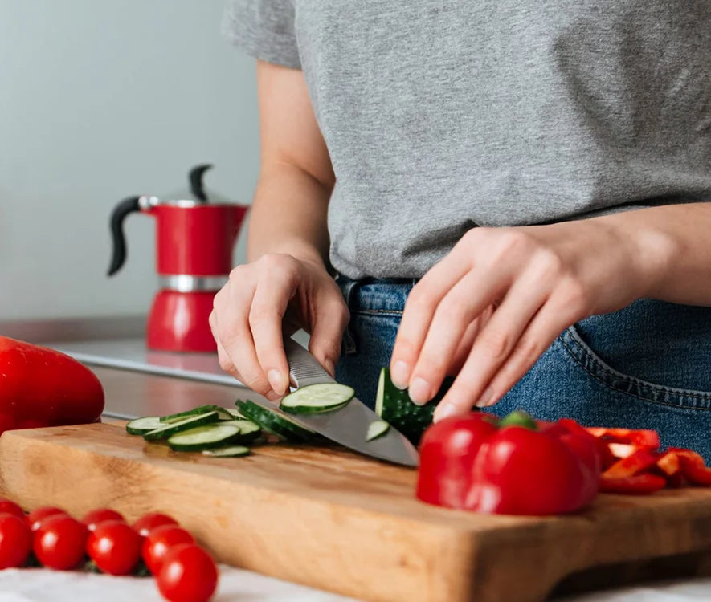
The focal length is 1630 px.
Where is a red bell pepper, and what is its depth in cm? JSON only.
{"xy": [507, 465], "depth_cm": 75.3}
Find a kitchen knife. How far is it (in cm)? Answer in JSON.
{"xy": [344, 416], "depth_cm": 90.4}
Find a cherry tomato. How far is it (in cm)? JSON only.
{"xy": [114, 547], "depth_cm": 77.0}
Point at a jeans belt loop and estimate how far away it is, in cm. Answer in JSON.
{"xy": [349, 331], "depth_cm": 110.9}
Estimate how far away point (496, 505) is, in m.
0.753
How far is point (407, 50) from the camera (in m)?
1.032
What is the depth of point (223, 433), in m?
0.908
